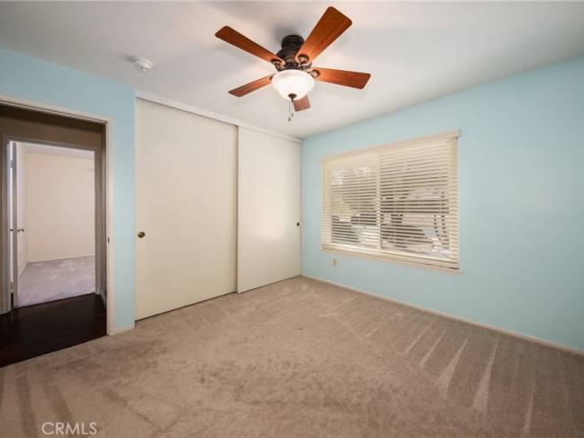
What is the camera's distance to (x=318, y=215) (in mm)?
4198

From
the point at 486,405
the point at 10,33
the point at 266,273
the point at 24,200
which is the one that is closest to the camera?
the point at 486,405

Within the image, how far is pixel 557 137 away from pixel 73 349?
4.78 metres

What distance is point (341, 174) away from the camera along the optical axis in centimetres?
387

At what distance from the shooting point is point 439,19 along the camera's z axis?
5.28 ft

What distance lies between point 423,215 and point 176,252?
123 inches

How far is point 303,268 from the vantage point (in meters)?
4.49

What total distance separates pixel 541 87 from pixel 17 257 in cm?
630

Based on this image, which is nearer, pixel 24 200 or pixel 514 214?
pixel 514 214

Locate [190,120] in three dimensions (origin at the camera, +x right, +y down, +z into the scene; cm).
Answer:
(-130, -127, 311)

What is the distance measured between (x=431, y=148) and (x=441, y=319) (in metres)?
2.02

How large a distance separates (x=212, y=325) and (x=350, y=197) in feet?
8.53

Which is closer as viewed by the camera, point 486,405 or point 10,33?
point 486,405

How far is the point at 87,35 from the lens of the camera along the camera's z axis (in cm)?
185

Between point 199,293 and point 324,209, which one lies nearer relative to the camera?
point 199,293

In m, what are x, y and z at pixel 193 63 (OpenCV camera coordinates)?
(-0.88, -1.39, 2.16)

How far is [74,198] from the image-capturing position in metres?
6.24

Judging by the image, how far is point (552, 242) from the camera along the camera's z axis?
2.10 metres

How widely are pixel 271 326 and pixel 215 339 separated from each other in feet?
1.90

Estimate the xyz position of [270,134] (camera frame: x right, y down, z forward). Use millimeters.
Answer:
(-351, -1412, 3982)

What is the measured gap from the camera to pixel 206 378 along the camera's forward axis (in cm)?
181

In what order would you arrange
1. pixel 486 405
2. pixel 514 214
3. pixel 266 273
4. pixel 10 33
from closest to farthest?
pixel 486 405 < pixel 10 33 < pixel 514 214 < pixel 266 273

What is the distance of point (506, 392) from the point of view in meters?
1.61
